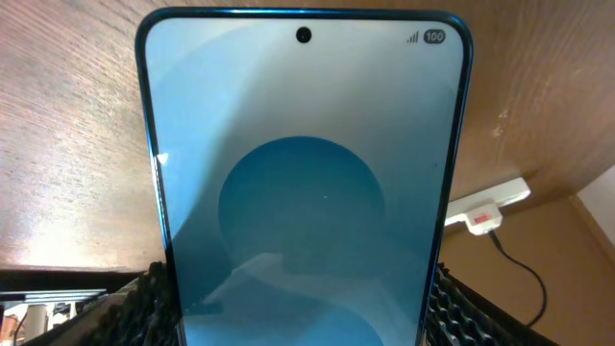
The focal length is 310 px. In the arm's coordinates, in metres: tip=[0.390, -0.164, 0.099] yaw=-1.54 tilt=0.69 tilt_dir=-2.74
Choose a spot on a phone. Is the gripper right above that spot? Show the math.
Phone: pixel (304, 100)
Going straight down, the gripper lands at: (304, 284)
Error right in the image ≈ 0.009 m
Error up in the image ≈ 0.046 m
Image right, in the arm's axes = (cos(yaw), sin(yaw)) = (cos(-1.54), sin(-1.54)) = (0.031, -1.000)
Image up, in the arm's axes = (-sin(yaw), cos(yaw)) = (1.000, 0.031)
Move = error right × image right + error up × image up = 0.009 × (0.031, -1.000) + 0.046 × (1.000, 0.031) = (0.046, -0.008) m
Target = tip + move = (0.390, -0.164) + (0.046, -0.008) = (0.436, -0.172) m
Length of the move = √(0.046² + (-0.008)²) = 0.047 m
Lined up (within 0.02 m)? 0.047 ≥ 0.02, so no
